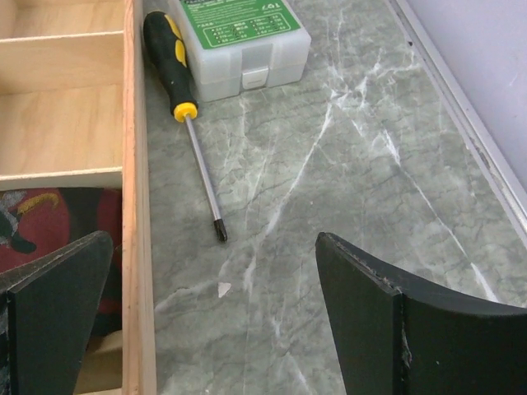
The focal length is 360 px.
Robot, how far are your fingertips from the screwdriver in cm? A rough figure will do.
18 centimetres
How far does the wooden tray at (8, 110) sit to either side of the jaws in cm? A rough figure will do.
16 centimetres left
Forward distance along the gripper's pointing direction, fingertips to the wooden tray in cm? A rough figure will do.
14 centimetres
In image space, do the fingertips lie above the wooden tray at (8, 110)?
no
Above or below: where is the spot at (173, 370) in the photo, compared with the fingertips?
below
